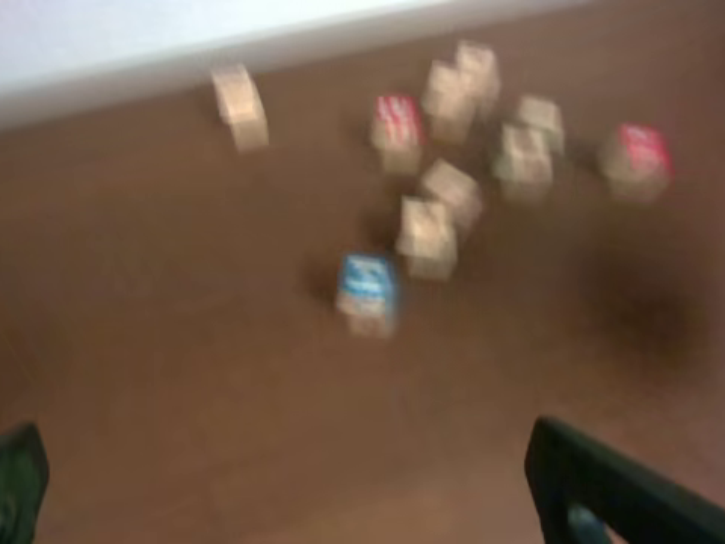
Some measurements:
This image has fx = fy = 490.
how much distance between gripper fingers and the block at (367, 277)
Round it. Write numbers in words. twenty-five centimetres
